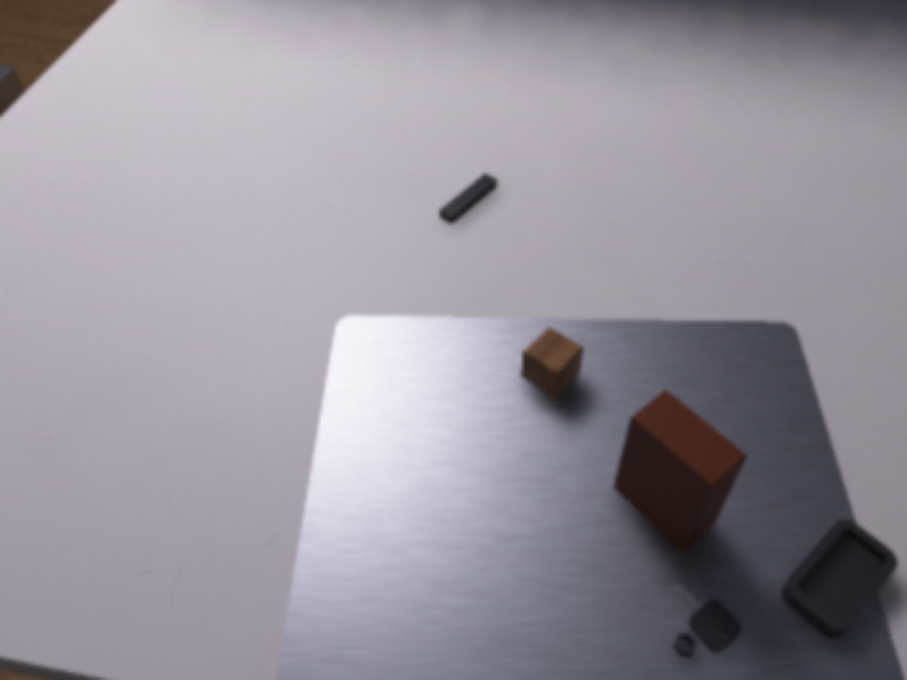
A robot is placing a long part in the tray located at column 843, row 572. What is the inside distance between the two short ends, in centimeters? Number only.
6.3
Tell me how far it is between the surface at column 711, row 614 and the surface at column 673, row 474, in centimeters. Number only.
9.9
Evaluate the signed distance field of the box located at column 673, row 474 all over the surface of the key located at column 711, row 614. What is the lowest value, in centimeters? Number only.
2.4
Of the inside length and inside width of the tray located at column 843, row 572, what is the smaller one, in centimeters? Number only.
3.2
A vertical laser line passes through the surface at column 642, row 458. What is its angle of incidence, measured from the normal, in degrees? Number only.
90
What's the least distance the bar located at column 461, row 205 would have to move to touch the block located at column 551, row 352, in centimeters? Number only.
18.0
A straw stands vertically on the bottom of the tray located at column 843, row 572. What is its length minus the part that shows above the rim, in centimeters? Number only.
0.8
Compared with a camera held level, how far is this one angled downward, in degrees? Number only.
50
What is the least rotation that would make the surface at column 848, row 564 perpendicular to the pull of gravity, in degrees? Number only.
0
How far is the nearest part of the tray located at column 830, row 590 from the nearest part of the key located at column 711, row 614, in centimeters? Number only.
3.7
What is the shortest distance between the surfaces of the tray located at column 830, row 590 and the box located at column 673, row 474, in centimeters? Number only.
5.9
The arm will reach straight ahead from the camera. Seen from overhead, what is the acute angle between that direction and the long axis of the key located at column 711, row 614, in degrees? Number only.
34
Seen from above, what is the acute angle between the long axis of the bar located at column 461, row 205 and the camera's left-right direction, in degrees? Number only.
51
